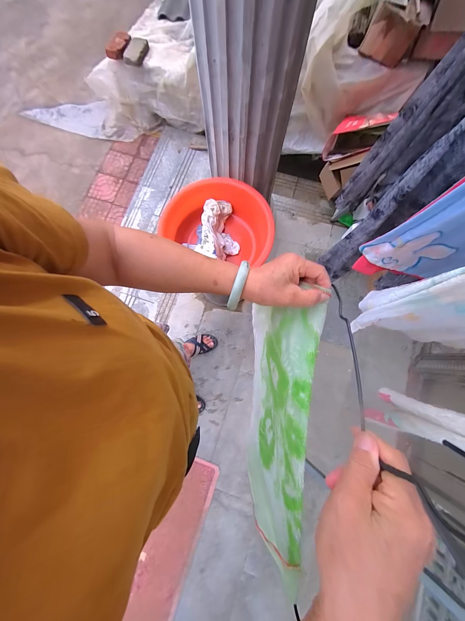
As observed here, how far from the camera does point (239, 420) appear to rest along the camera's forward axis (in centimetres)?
123.8

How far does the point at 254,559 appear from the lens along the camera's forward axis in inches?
43.37

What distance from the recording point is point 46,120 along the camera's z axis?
6.336 feet

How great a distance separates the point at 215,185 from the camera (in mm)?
835

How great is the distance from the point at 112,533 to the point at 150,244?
0.948 ft

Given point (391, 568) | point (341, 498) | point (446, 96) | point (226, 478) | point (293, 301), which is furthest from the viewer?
point (226, 478)

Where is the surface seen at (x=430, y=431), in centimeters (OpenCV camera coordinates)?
(29.4, 17.9, 34.4)

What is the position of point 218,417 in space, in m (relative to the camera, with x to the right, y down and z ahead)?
(-0.073, 0.573, 1.245)

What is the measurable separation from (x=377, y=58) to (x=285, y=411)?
1.62 meters

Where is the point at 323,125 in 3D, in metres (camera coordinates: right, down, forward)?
(0.527, -1.069, 1.339)

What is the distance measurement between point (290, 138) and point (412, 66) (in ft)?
1.94

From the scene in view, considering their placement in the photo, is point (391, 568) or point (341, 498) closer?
point (391, 568)

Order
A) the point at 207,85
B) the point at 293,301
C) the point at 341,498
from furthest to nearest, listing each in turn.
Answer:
the point at 207,85 → the point at 293,301 → the point at 341,498

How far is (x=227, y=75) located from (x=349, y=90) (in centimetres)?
100.5

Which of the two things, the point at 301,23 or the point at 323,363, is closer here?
the point at 301,23

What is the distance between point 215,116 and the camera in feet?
2.33

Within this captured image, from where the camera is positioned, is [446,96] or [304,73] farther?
[304,73]

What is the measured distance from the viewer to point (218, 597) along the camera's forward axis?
103.9 centimetres

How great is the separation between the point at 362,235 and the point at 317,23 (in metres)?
1.11

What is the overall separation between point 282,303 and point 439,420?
284mm

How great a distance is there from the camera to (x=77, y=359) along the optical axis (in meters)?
0.17

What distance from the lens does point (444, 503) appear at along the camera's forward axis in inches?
38.92

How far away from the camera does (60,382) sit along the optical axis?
0.16m
